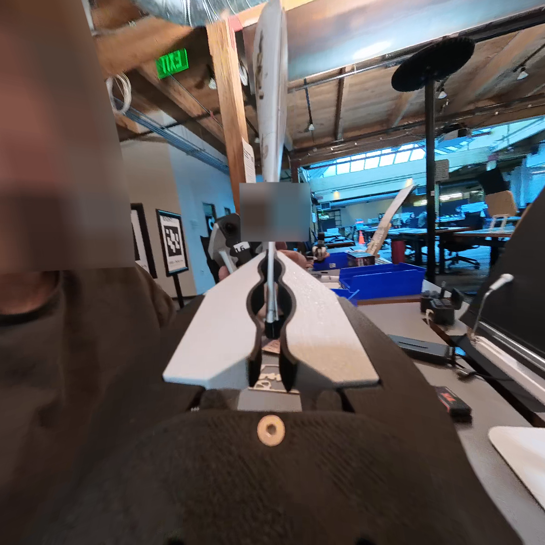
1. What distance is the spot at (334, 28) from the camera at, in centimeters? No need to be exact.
188 centimeters from the camera.
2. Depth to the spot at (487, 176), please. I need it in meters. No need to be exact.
The depth is 2.16 meters.
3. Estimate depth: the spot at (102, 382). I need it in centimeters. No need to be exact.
Maybe 33 centimeters.
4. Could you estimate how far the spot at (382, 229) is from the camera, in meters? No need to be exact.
1.35 meters, roughly.
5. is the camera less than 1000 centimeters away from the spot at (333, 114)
yes
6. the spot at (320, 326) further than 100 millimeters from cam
no
